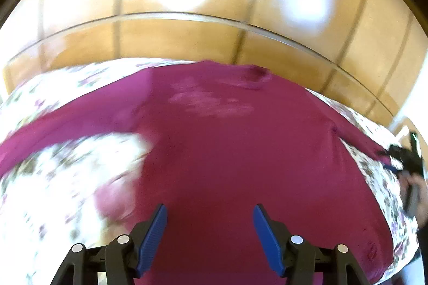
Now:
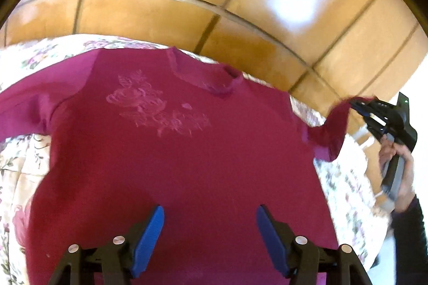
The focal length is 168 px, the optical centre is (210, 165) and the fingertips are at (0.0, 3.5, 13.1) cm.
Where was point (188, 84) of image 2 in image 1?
[227, 84]
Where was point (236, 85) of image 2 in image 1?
[265, 81]
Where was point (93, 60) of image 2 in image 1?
[150, 75]
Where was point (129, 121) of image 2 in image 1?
[193, 114]
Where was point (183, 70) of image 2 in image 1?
[222, 75]
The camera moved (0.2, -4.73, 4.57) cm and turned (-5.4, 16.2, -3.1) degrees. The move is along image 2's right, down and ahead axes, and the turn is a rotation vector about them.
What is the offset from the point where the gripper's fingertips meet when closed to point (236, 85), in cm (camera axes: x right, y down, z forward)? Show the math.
Same point in image 1: (265, 81)
Lens distortion: too large to triangulate
Depth ≈ 27.7 cm
Right of the camera ≈ 4.7 cm
Down from the camera ≈ -14.6 cm
Offset = (right, down, depth) − fingertips = (4.7, -14.6, 27.7) − (0.0, 3.5, 13.1) = (4.7, -18.1, 14.6) cm
Would closing now pinch that exact spot? no
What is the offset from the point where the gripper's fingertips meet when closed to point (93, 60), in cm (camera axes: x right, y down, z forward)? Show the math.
Same point in image 1: (150, 75)
Lens distortion: too large to triangulate
Depth ≈ 16.2 cm
Right of the camera ≈ -17.0 cm
Down from the camera ≈ -15.3 cm
Offset = (right, down, depth) − fingertips = (-17.0, -15.3, 16.2) − (0.0, 3.5, 13.1) = (-17.0, -18.8, 3.1) cm
Would closing now pinch that exact spot? no
